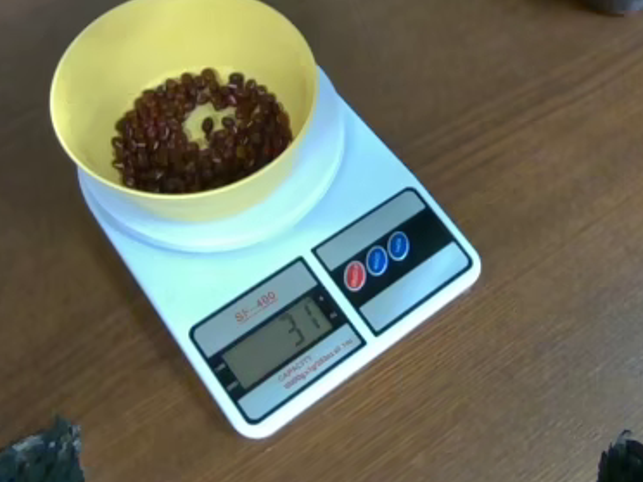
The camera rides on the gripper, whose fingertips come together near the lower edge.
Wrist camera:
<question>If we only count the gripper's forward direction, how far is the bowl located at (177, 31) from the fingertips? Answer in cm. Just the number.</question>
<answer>24.1</answer>
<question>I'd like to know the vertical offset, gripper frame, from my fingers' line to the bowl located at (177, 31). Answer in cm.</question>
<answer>up: 5.4</answer>
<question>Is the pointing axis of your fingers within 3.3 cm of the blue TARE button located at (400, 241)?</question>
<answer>no</answer>
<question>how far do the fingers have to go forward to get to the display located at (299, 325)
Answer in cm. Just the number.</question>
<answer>16.7</answer>
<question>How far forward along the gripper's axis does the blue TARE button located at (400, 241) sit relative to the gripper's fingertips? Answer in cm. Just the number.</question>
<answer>20.4</answer>
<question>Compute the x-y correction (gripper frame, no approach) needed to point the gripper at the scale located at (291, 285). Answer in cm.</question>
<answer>left: 2.8, down: 6.1</answer>
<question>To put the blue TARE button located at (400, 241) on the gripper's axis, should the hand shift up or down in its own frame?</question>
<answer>down</answer>
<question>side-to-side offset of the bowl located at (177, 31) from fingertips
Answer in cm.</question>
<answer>left: 8.8</answer>
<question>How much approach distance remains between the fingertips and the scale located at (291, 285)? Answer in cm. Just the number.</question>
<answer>18.0</answer>
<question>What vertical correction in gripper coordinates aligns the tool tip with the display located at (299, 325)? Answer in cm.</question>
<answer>down: 7.7</answer>
